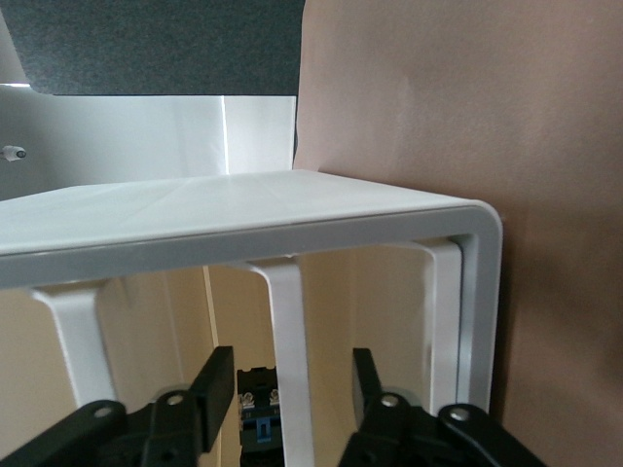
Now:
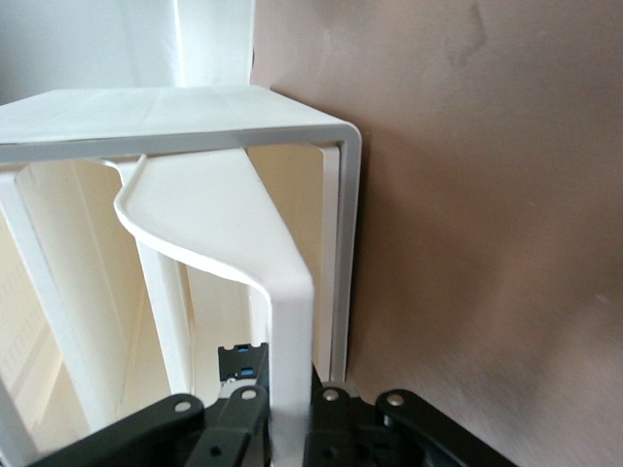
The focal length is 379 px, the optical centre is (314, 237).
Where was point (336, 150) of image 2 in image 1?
[454, 249]
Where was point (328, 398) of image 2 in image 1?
on the gripper
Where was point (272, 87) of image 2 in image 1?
[321, 168]
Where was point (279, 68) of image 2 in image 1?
[331, 146]
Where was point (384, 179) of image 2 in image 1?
[564, 300]
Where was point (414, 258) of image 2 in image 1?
out of view
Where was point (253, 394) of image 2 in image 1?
on the gripper
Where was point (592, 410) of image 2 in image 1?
out of view
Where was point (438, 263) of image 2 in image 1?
out of view
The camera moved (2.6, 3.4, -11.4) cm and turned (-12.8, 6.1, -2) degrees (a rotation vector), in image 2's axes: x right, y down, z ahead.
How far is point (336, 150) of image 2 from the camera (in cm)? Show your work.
Match in image 1: (454, 249)
Lens distortion: small
Corrected for the turn = (454, 249) rotated by (12.8, -6.1, 2) degrees = (412, 169)
Shift in x = 412 − 336 = 76 px
Pixels from centre = 412 − 314 = 98 px
Depth = (focal length × move right − pixels from centre × move ahead) / shift = (379 × 2.6 − 98 × (-11.4)) / 76 = (985.4 − (-1117.2)) / 76 = 2102.6 / 76 = 27.7 cm
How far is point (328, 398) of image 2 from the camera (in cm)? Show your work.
Match in image 1: it moves with the camera, so can't triangulate
Estimated depth ≈ 11.9 cm
